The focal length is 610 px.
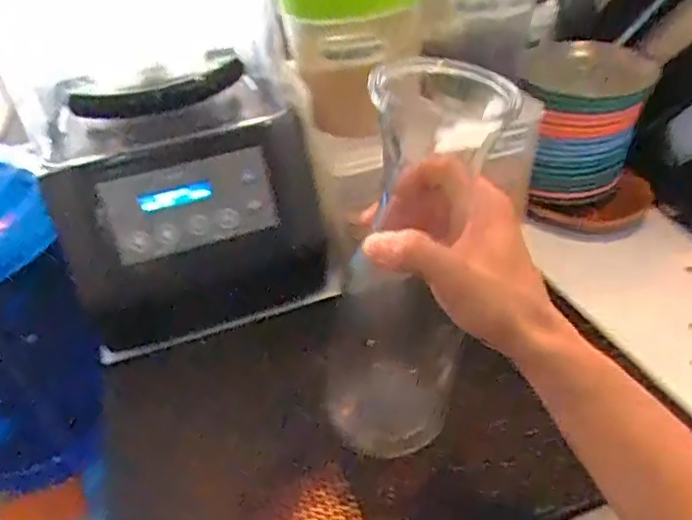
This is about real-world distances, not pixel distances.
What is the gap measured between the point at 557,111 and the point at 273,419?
0.444 m

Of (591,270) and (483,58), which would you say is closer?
(591,270)

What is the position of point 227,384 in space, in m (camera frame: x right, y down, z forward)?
(-0.123, 0.130, 0.639)

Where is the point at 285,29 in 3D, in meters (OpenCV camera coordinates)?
(-0.060, -0.228, 0.606)

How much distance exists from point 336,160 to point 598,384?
334 mm

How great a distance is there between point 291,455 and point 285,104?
0.372m

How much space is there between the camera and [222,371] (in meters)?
0.633

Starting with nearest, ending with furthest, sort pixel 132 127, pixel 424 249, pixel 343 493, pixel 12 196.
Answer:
pixel 424 249 < pixel 343 493 < pixel 132 127 < pixel 12 196

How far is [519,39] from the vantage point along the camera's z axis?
0.723 metres

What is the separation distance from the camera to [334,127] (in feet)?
2.111

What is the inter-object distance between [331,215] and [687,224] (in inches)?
15.50

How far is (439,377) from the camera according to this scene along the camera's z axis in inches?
18.46

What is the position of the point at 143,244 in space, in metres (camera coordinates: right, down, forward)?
(-0.187, -0.014, 0.566)

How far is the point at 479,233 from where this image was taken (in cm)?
35.3

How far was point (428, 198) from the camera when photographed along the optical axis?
38.8 centimetres

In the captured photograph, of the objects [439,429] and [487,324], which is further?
[439,429]

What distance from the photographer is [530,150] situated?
66.9 cm

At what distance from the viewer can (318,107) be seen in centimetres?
63.5

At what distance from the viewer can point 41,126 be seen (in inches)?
22.60

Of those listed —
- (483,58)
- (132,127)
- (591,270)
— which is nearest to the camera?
(132,127)

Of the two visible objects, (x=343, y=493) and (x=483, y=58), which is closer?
(x=343, y=493)

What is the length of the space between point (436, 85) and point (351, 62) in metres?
0.206
